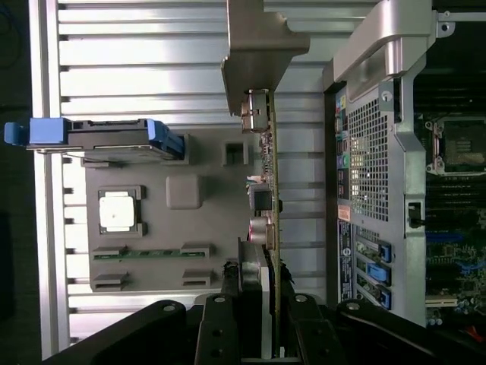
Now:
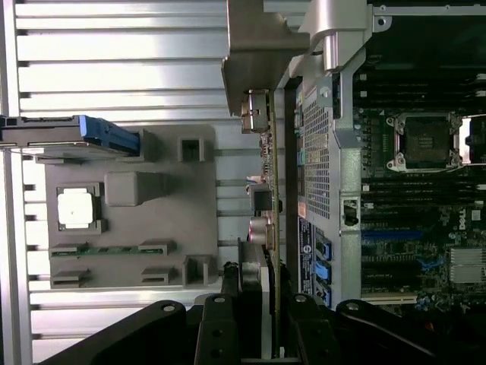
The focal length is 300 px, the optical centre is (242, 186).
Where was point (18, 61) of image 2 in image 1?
[60, 66]
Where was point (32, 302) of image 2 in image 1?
[70, 305]
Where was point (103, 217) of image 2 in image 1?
[143, 220]
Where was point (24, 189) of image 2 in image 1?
[64, 192]
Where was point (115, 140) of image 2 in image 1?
[169, 143]
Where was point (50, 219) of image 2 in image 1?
[91, 222]
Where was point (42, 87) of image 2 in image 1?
[82, 91]
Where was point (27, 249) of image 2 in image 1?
[66, 253]
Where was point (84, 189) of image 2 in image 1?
[125, 193]
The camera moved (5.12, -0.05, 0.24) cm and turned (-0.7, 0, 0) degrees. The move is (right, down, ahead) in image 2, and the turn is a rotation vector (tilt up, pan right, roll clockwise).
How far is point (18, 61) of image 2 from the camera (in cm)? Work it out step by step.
Match in image 1: (60, 66)
Lens distortion: small
With the camera's turn undone = (60, 66) rotated by (0.7, 0, 0) degrees = (59, 62)
Disparity in x = 59 − 18 = 41 px
Pixels from centre = 59 − 242 = -183 px
Depth = (focal length × move right − pixels from centre × move ahead) / disparity = (300 × 5.12 − (-183) × 0.24) / 41 = (1536 − (-43.92)) / 41 = 1579.92 / 41 = 38.5 cm
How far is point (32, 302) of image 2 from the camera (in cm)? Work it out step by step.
Match in image 1: (70, 305)
Lens distortion: small
With the camera's turn undone = (70, 305) rotated by (0.7, 0, 0) degrees = (71, 301)
Disparity in x = 71 − 32 = 39 px
Pixels from centre = 71 − 242 = -171 px
Depth = (focal length × move right − pixels from centre × move ahead) / disparity = (300 × 5.12 − (-171) × 0.24) / 39 = (1536 − (-41.04)) / 39 = 1577.04 / 39 = 40.4 cm
